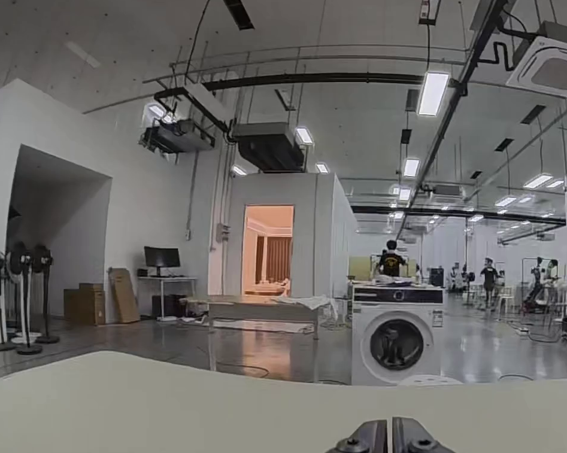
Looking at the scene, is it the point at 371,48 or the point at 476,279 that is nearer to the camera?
the point at 371,48

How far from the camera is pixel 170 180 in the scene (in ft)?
23.251

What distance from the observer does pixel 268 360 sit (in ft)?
11.515

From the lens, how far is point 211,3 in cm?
536.9

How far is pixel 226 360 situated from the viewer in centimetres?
342.6

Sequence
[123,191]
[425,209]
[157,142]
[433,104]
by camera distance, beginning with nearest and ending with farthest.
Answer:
[433,104] < [123,191] < [157,142] < [425,209]

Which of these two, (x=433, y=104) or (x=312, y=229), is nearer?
(x=433, y=104)

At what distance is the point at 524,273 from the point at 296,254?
5357 millimetres

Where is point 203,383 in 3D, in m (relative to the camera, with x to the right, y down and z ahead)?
(-0.272, 0.463, 0.975)

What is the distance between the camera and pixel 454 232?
7335mm

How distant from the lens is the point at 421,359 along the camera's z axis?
1.916 metres

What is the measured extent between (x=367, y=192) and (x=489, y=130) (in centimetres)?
376.9

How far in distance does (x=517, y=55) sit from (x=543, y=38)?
0.613 m

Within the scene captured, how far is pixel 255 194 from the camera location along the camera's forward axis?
7.719 meters

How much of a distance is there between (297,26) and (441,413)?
6603 millimetres

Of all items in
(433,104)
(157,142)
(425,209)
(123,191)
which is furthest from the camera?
(425,209)

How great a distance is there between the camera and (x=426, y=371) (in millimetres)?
1889

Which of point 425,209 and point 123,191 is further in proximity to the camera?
point 425,209

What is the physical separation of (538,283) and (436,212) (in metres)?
2.926

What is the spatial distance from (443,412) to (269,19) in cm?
660.5

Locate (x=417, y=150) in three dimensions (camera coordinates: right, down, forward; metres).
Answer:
(3.471, -2.129, 8.530)

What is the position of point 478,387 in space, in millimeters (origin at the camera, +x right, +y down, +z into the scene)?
(569, 490, 825)

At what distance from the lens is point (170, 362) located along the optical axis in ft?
10.670
